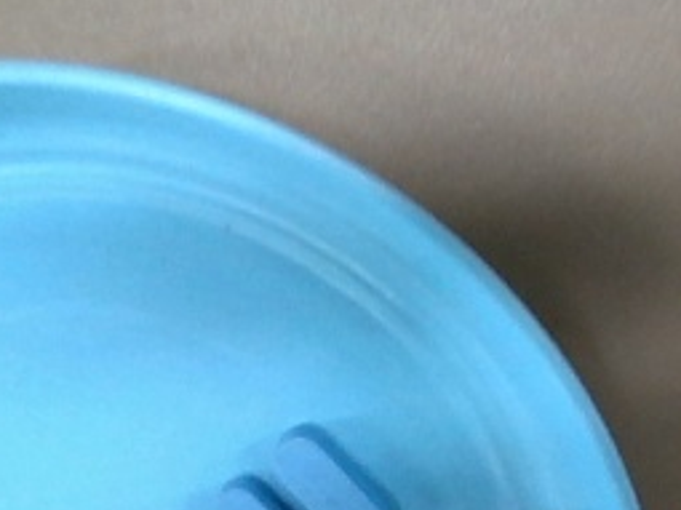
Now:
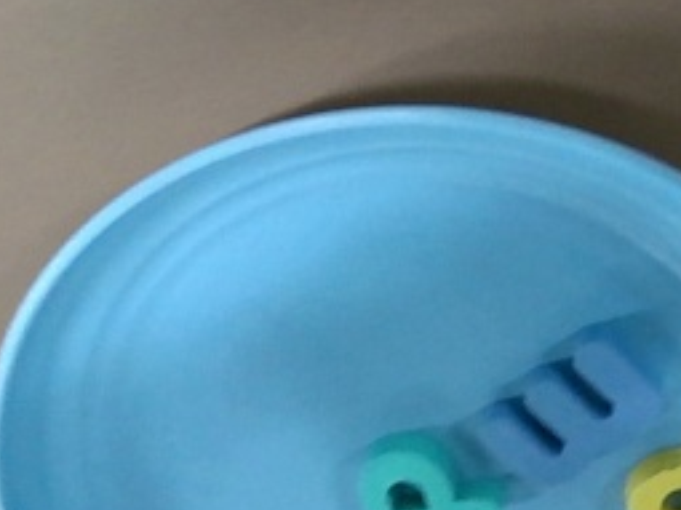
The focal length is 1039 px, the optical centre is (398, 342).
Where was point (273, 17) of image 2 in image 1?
out of view
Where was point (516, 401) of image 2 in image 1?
out of view
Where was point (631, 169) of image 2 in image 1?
[369, 200]
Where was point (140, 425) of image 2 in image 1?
out of view
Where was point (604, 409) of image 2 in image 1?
out of view
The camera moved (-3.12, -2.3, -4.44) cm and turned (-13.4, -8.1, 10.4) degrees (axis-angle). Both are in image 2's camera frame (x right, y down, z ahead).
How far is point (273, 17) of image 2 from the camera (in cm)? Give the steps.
Same point in image 1: out of view, so can't triangulate
Estimated depth: about 19.8 cm
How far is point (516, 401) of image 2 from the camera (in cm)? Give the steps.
Same point in image 1: out of view, so can't triangulate
Estimated depth: about 22.7 cm
